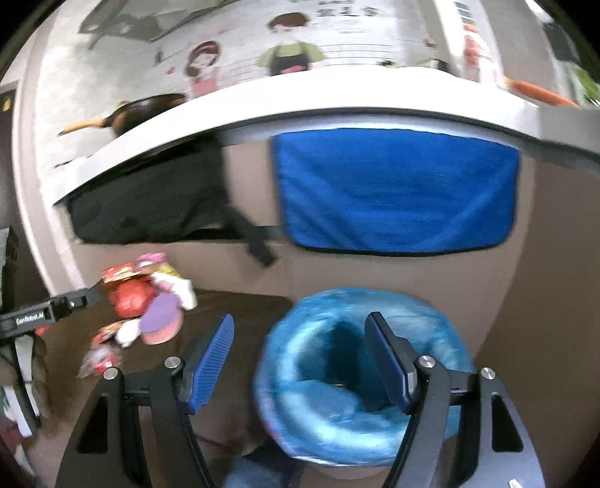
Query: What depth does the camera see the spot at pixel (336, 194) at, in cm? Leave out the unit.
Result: 28.6
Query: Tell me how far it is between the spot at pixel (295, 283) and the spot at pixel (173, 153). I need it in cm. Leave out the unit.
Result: 30.7
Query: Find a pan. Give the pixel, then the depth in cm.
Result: (143, 110), 49.6 centimetres
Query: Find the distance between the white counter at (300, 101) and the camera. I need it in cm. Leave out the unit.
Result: 23.0
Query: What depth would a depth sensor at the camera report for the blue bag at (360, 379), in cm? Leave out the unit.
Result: 31.7
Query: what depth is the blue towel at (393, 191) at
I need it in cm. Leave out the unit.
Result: 26.5
